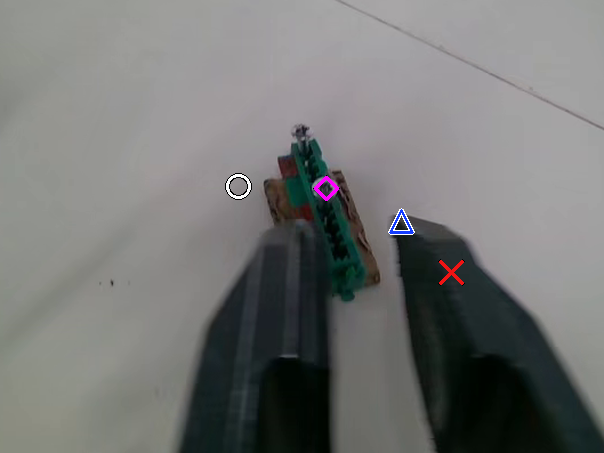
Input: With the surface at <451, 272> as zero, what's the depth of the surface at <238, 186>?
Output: approximately 2.8 inches
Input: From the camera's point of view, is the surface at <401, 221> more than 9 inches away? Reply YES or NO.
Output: NO
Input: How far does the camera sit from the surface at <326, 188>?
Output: approximately 4.5 inches
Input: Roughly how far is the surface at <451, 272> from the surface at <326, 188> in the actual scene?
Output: approximately 1.9 inches
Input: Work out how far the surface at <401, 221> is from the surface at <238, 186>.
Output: approximately 2.5 inches
